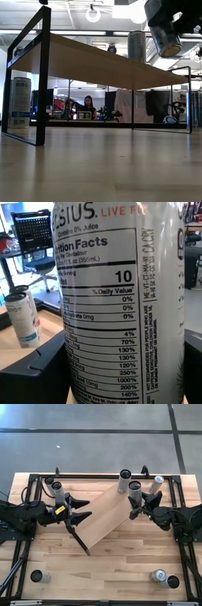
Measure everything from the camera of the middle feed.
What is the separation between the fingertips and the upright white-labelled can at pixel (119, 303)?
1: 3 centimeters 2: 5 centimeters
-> 2
